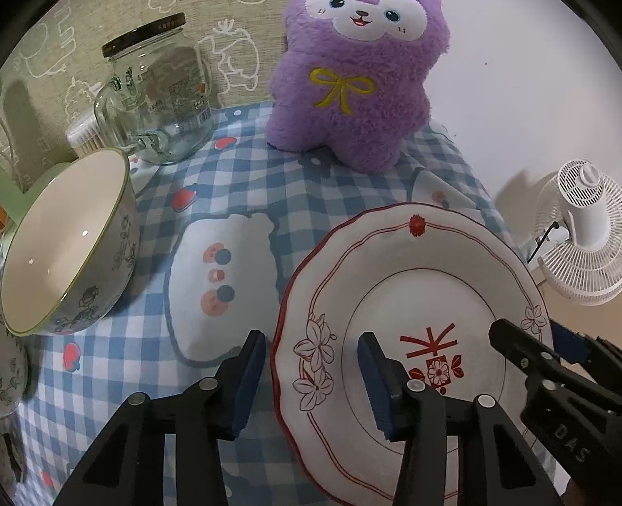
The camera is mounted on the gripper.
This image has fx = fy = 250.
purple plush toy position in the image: (356, 83)
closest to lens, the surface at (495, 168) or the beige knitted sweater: no beige knitted sweater visible
